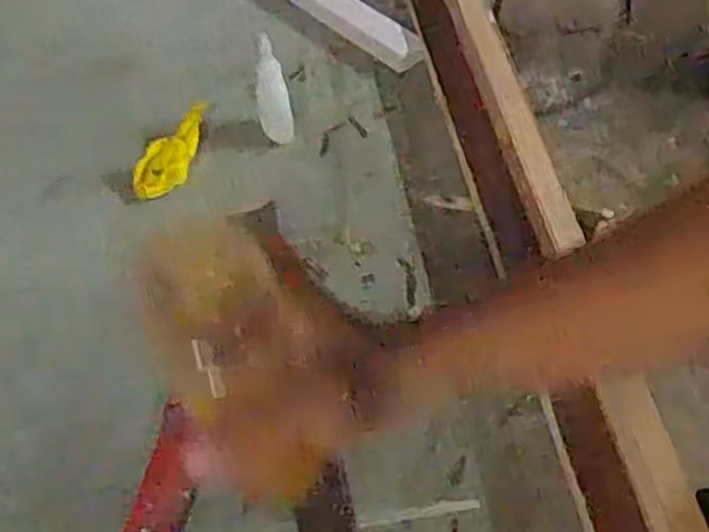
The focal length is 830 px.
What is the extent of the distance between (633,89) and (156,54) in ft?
4.670

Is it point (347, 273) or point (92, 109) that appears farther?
point (92, 109)

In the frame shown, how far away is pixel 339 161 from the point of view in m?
0.600

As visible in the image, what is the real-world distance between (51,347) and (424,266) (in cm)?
24.4

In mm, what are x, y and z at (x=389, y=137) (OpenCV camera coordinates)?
(26, -94, 611)

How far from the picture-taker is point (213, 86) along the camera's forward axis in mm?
657

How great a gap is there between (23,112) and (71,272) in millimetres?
164

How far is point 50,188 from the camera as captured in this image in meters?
0.600

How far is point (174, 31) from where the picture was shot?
70.5 centimetres

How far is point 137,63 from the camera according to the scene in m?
0.674

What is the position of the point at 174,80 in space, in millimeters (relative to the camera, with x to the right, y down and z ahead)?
(-144, -148, 659)

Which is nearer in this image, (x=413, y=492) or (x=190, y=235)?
(x=413, y=492)

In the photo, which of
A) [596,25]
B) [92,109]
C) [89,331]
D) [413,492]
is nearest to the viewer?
[413,492]

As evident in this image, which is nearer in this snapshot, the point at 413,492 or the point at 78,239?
the point at 413,492

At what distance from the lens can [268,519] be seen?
44.8cm

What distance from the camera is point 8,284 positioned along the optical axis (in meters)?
0.550

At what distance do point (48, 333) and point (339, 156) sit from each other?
234 millimetres

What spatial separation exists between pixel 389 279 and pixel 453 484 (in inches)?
5.68

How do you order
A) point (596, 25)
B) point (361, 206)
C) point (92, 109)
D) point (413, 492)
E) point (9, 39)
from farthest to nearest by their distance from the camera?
point (596, 25) > point (9, 39) > point (92, 109) > point (361, 206) > point (413, 492)

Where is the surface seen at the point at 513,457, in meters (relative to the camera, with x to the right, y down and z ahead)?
(0.087, 0.104, 0.454)

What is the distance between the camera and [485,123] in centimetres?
62.1

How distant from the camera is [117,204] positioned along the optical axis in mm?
587

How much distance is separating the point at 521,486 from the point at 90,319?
284mm
